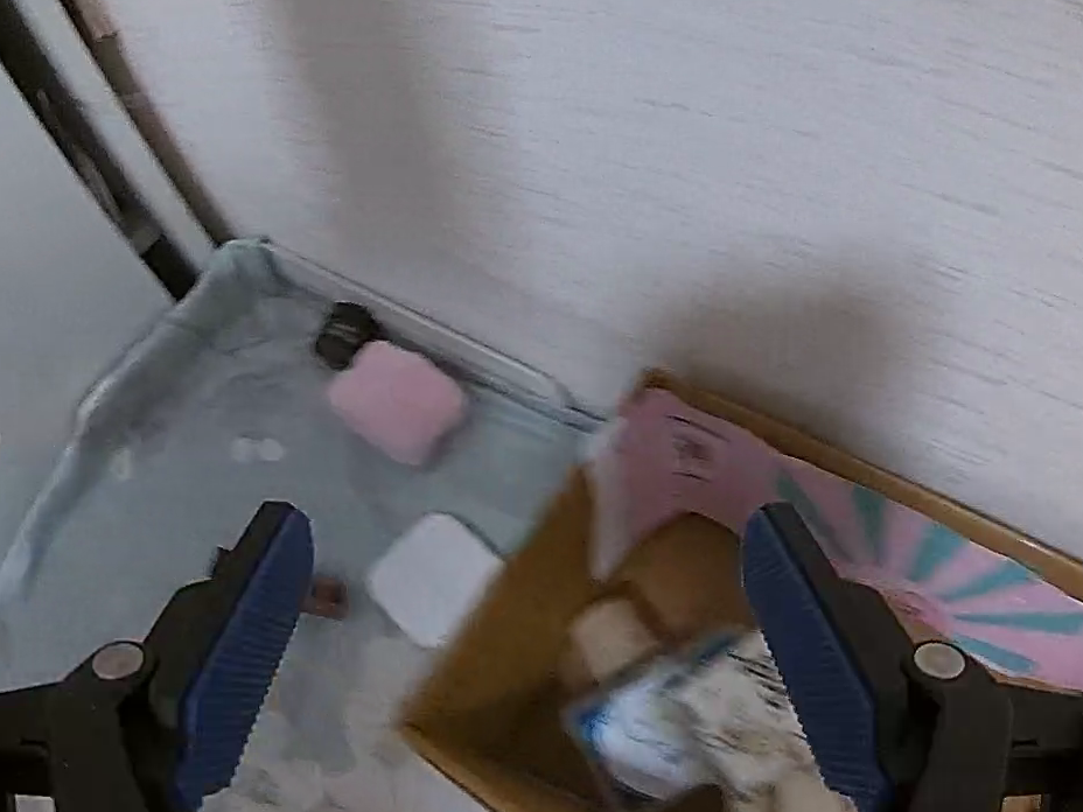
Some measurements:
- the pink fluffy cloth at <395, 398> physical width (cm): 7.1
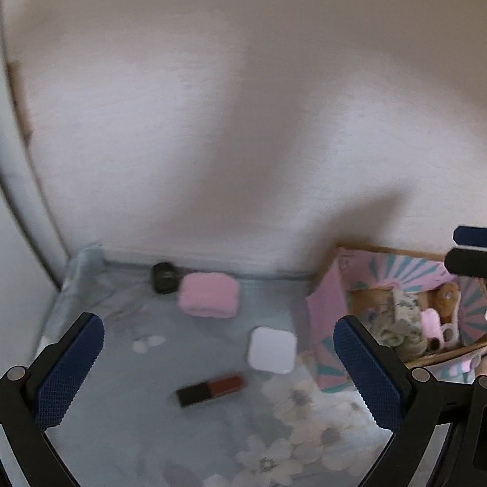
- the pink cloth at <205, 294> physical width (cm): 8.5
